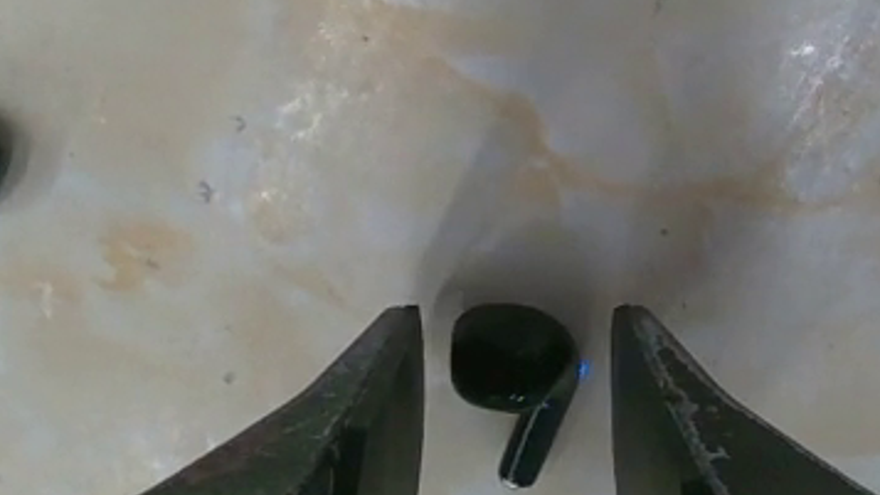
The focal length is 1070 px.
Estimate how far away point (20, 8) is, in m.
0.143
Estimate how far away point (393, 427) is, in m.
0.109
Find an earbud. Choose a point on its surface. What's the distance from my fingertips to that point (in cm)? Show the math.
Where the fingertips would meet: at (517, 326), depth ≈ 14.9 cm
Earbud: at (518, 368), depth ≈ 15.1 cm
Forward = object depth − fingertip depth = 15.1 − 14.9 = 0.2 cm
Right of the fingertips ≈ 0.0 cm
Down from the fingertips ≈ 0.6 cm
Straight-line distance = √(forward² + right² + down²) = √(0.2² + 0.0² + 0.6²) = 0.6 cm
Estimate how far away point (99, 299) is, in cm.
15.9
